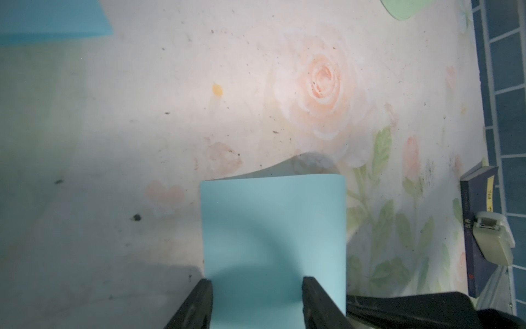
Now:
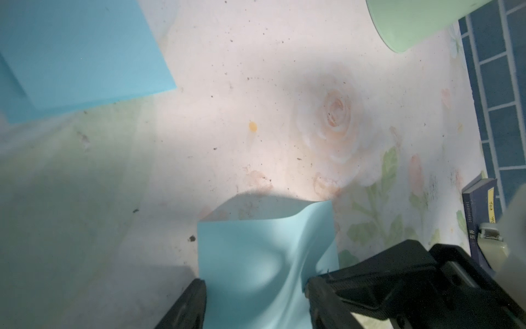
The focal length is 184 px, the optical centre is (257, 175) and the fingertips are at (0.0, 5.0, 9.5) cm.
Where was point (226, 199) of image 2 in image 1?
[182, 173]
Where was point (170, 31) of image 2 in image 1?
out of view
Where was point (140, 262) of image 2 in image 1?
[70, 242]
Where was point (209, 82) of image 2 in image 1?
[160, 31]
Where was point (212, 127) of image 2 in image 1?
[163, 86]
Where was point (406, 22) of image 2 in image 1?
out of view
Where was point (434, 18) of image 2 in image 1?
out of view
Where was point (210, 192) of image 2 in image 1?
[160, 164]
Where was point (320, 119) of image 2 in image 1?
[303, 88]
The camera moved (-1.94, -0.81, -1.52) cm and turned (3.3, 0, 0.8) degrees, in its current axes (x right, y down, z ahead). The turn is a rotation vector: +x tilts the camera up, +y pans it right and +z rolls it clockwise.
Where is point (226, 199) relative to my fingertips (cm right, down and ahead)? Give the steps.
Match in image 1: (182, 173)
Lens distortion: small
With the camera's turn undone = (182, 173) rotated by (-3.3, 0, -0.8) degrees = (182, 185)
Shift in x = 182 − 226 = -44 px
Pixels from centre = 182 − 257 = -75 px
Depth = (focal length × move right − pixels from centre × move ahead) ÷ shift = (184 × (-1.94) − (-75) × (-1.52)) ÷ (-44) = (-356.96 − 114) ÷ (-44) = -470.96 ÷ (-44) = 10.7 cm
Right of the camera = (x − centre x) × depth ÷ focal length = (226 − 257) × 10.7 ÷ 184 = -1.8 cm
Down from the camera = (y − centre y) × depth ÷ focal length = (199 − 175) × 10.7 ÷ 184 = 1.4 cm
Offset = (right, down, depth) − fingertips = (-1.8, 1.4, 10.7) − (0.0, 5.0, 9.5) = (-1.8, -3.6, 1.2) cm
Between the fingers? no
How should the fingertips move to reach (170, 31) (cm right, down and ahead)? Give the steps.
Match in image 1: out of view, so can't triangulate
Depth by eye ≈ 9.6 cm
Right of the camera ≈ -4.5 cm
Down from the camera ≈ -7.1 cm
Offset = (right, down, depth) − fingertips = (-4.5, -7.1, 9.6) − (0.0, 5.0, 9.5) = (-4.5, -12.1, 0.1) cm
Between the fingers? no
